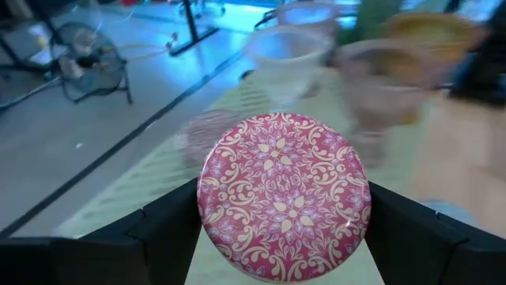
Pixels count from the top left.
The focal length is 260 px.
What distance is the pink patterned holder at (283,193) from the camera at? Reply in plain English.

0.085 metres from the camera.

